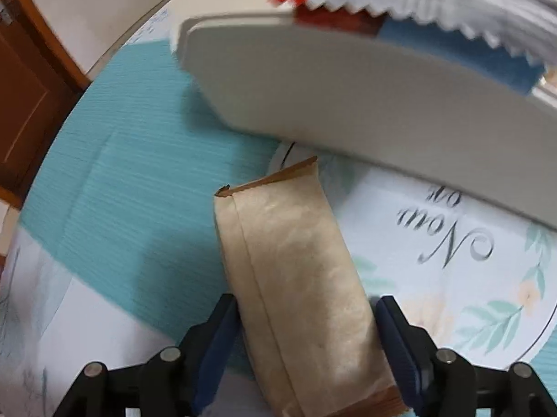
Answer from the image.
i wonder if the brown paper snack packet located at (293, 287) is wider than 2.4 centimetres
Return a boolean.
true

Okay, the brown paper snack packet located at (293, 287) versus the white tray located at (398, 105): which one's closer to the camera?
the white tray

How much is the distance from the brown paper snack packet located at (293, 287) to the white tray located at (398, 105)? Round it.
~8 centimetres

